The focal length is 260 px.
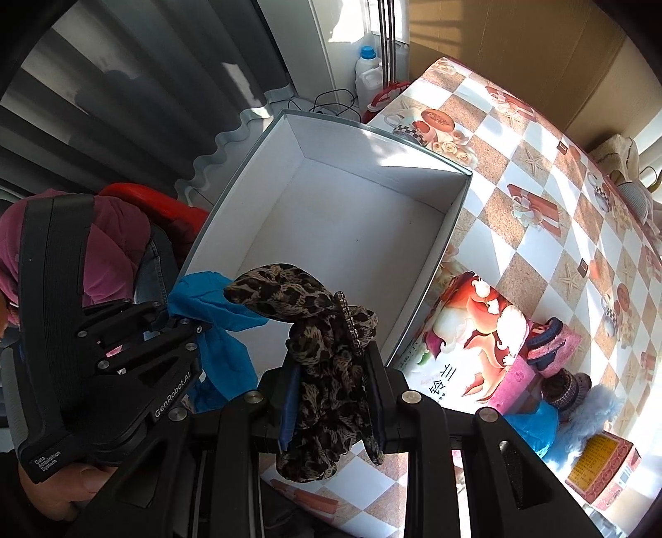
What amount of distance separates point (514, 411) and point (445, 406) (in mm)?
122

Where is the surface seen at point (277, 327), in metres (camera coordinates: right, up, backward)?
(-0.064, -0.051, -0.286)

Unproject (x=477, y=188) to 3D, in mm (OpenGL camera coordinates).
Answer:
(183, 120, -271)

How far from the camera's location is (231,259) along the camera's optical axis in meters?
0.28

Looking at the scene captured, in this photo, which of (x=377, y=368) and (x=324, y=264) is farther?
(x=324, y=264)

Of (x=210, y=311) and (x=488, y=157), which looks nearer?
(x=210, y=311)

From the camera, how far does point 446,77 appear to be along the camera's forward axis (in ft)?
0.96

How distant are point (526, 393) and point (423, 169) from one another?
280 millimetres

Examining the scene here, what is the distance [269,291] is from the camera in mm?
109

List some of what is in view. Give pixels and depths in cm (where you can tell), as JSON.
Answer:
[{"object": "pictured tissue pack", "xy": [475, 331], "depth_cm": 19.3}, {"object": "checked patterned cover", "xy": [538, 174], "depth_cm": 25.7}, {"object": "small orange box", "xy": [599, 467]}, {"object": "blue cloth", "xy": [215, 314], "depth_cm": 14.1}]

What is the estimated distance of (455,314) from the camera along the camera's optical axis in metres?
0.20

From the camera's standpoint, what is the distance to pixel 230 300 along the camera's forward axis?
0.11m

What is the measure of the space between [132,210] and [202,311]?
0.55 meters

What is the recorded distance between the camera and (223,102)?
0.78 metres

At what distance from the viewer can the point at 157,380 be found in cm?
9.9

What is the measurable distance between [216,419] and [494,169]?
38.1cm

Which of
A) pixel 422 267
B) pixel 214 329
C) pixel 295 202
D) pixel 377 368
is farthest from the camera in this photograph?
pixel 295 202

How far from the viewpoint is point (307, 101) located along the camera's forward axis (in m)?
0.96
